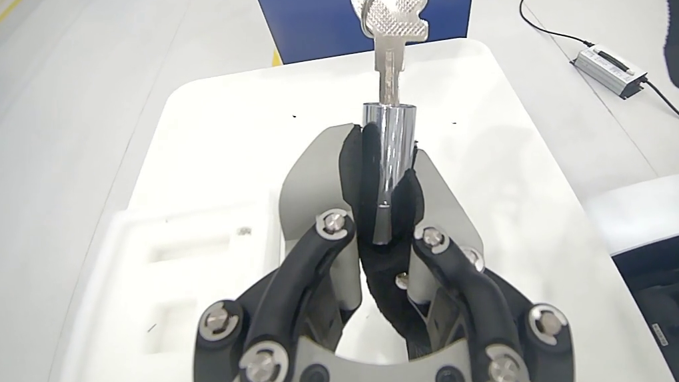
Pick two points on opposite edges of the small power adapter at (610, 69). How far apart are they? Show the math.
Actual size ~ 28.5 cm
Endpoints: (581, 50), (640, 89)
Size in the image = sqrt((640 - 581)**2 + (89 - 50)**2) = 71 px
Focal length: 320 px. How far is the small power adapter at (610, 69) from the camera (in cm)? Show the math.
Distance from the camera = focal length * actual size / size in the image = 320 * 28.5 / 71 = 128.5 cm
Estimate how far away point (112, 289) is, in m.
0.332
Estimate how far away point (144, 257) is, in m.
0.356
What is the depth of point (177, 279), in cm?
33.9
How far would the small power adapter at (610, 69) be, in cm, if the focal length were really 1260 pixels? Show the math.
Distance from the camera = focal length * actual size / size in the image = 1260 * 28.5 / 71 = 505.8 cm
